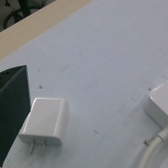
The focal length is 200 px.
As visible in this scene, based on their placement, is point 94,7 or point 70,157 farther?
point 94,7

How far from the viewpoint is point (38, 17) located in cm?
41.2

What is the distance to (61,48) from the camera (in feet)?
1.081

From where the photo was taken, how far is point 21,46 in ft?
1.112

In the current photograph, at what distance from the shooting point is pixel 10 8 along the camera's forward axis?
1.567m

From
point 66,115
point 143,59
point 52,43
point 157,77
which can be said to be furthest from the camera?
point 52,43

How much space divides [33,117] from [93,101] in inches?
3.10

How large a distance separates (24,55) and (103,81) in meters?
0.138

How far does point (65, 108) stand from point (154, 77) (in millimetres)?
135

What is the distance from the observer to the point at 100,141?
0.230m

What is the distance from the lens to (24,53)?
1.071ft

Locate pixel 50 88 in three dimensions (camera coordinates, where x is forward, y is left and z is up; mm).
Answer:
(281, 47, -6)

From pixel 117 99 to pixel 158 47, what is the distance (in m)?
0.122

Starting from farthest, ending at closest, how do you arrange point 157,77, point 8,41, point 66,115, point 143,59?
point 8,41 > point 143,59 > point 157,77 > point 66,115

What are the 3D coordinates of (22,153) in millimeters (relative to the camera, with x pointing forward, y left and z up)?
(227, 68, -77)

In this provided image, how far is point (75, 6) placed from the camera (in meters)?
0.426

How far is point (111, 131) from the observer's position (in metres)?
0.237

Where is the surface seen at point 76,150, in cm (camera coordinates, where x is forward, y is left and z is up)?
(22.5, 0.9, -7.4)

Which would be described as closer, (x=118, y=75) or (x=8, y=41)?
(x=118, y=75)

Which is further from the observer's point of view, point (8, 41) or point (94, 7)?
point (94, 7)

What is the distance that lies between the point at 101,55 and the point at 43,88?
0.105 m

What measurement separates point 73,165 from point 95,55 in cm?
16.9

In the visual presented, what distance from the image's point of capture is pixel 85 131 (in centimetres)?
23.9
